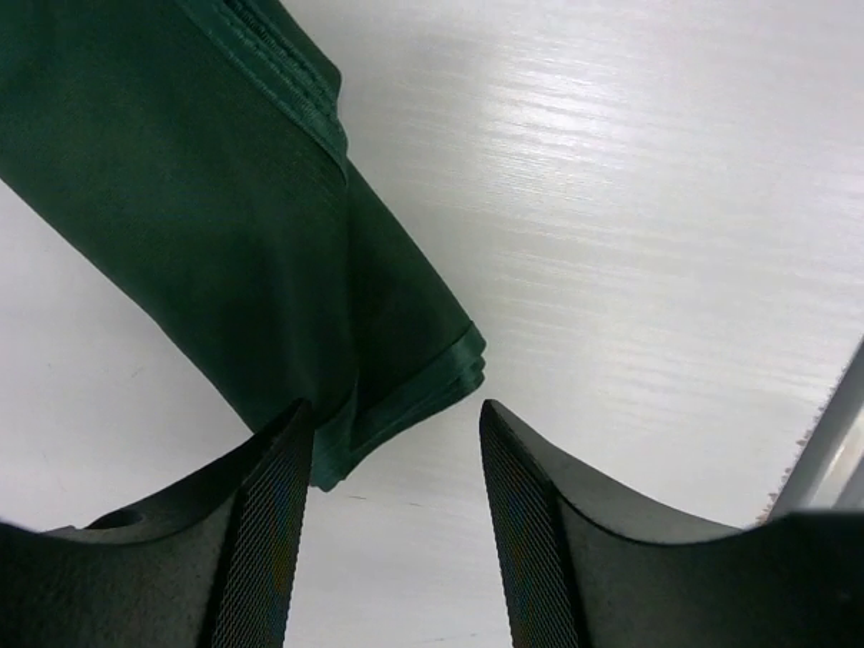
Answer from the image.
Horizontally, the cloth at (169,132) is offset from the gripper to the left.
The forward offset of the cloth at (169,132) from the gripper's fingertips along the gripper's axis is 0.05 meters.
